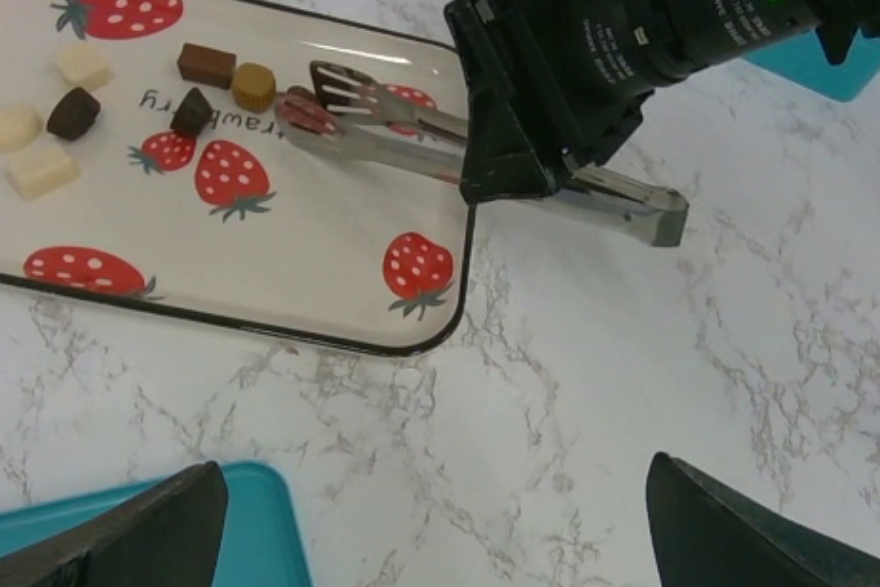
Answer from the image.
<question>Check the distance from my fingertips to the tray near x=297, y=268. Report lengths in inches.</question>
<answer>around 13.1 in</answer>
